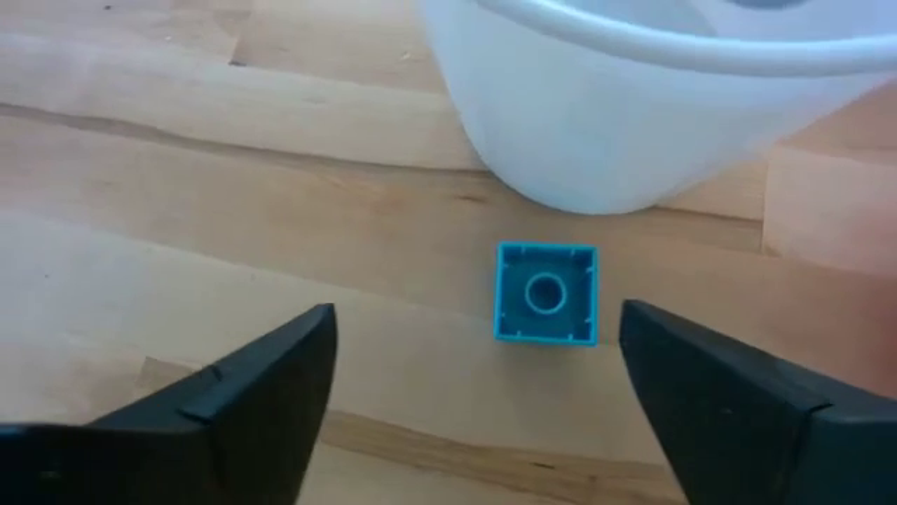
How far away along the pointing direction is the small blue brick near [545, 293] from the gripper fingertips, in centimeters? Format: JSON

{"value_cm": 4.0}

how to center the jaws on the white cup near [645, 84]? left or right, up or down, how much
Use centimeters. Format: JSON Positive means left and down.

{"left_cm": -2.2, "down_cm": -5.5}

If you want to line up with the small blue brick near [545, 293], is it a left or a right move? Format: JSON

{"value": "right"}

